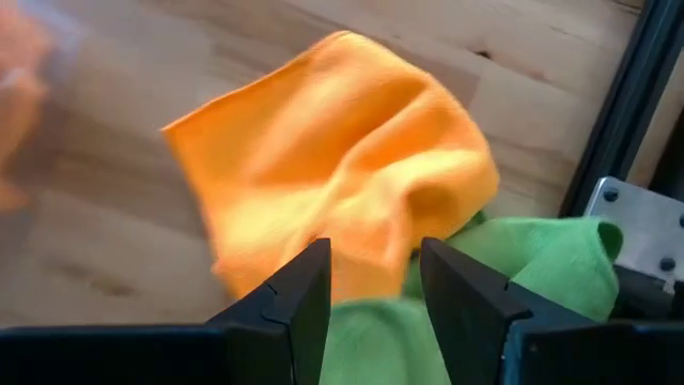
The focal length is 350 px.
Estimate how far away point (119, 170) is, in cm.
22.6
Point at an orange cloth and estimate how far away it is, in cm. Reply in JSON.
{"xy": [336, 153], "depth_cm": 21.9}
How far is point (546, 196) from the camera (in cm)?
24.1
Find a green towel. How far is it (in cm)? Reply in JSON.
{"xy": [554, 255], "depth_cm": 18.3}
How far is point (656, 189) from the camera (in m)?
0.230
